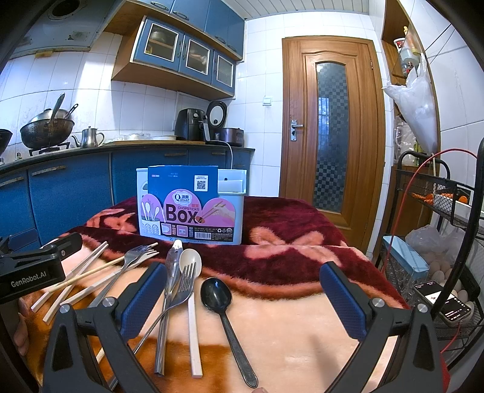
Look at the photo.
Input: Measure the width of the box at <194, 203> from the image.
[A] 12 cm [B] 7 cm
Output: A
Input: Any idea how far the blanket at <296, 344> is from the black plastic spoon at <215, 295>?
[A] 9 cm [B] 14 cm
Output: A
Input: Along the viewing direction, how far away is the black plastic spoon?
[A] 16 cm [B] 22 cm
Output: A
